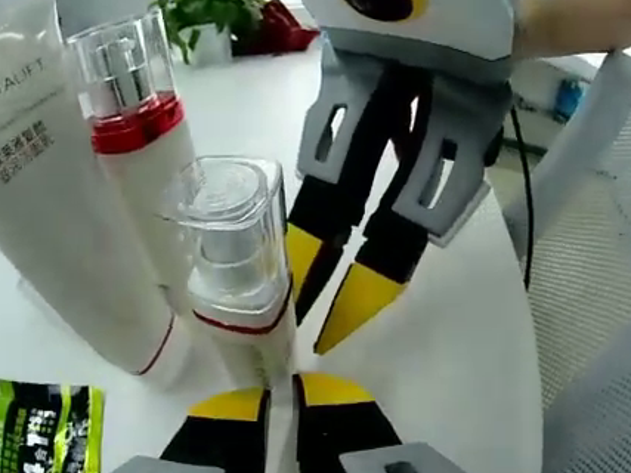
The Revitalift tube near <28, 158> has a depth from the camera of 56 mm.
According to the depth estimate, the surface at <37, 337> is 150 mm from the camera.
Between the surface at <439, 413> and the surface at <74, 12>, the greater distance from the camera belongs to the surface at <74, 12>.
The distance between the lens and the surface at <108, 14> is 1713 mm.
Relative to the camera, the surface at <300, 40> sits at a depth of 843 mm.
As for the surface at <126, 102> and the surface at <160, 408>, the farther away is the surface at <160, 408>.
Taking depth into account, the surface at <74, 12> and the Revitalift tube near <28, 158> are 3260 mm apart.
